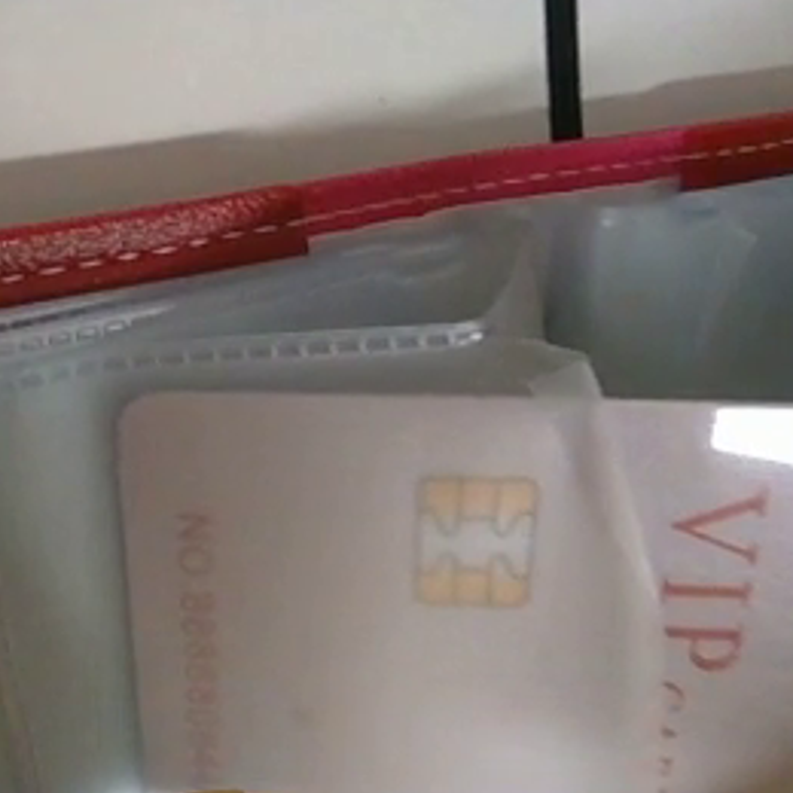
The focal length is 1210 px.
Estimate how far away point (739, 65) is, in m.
0.121
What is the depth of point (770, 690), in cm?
9.3
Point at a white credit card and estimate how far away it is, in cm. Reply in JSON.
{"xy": [382, 596], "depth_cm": 9.0}
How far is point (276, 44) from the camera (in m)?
0.098
